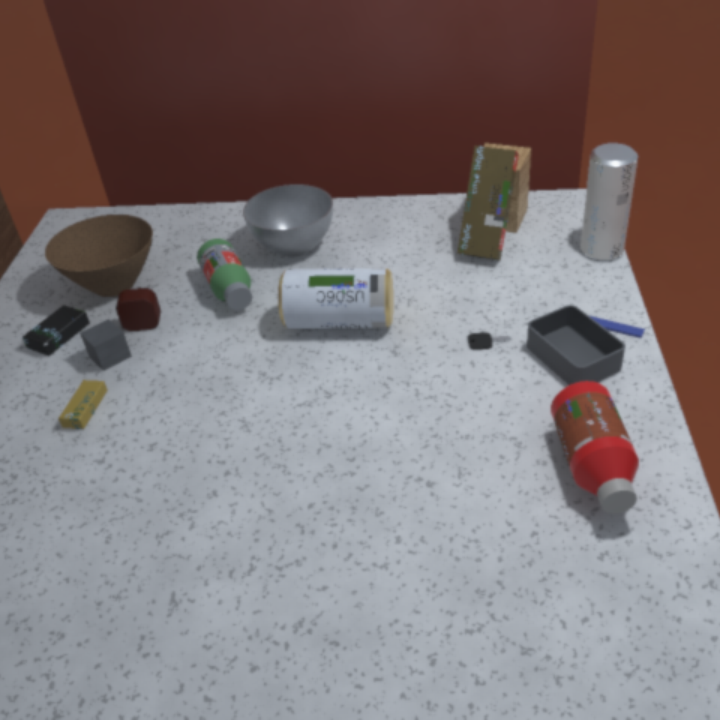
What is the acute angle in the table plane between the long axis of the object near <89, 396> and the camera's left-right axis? 80°
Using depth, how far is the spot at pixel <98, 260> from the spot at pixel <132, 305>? 5.9 in
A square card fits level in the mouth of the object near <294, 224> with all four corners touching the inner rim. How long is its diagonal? 4.3 in
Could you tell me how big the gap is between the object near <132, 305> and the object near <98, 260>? 0.9 in
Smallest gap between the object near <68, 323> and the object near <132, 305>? 1.7 in
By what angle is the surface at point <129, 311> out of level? 90°
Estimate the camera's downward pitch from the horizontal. 40°
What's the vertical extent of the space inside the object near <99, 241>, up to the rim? 2.5 in
